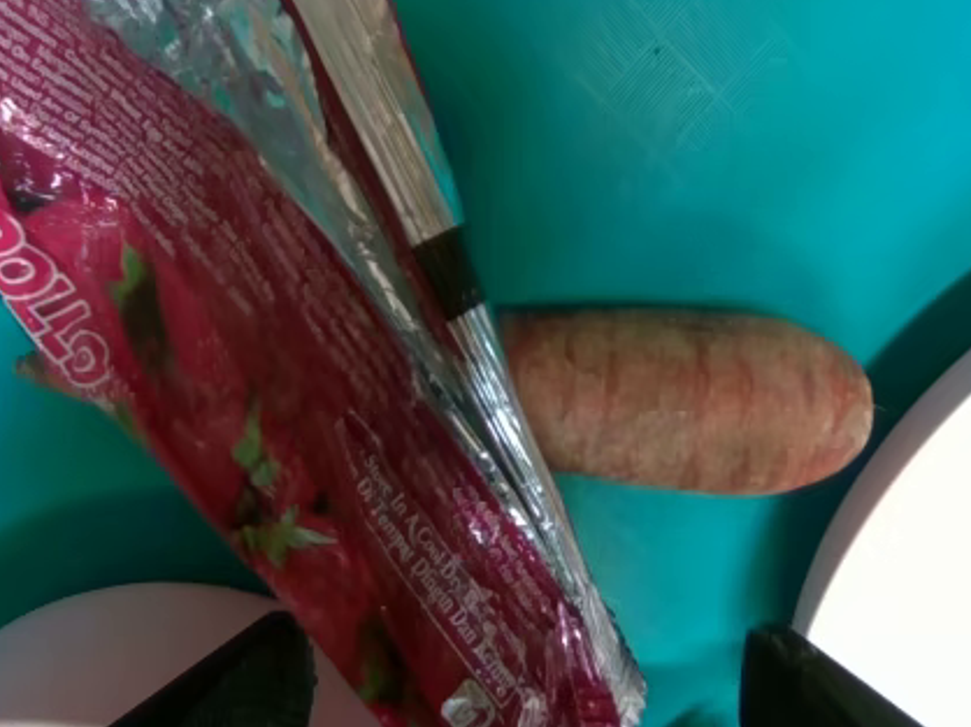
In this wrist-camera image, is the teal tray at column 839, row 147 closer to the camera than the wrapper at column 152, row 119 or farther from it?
farther
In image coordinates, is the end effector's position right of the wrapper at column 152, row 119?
yep
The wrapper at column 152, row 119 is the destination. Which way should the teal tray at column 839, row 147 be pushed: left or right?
left
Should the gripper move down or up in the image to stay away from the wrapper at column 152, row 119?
down
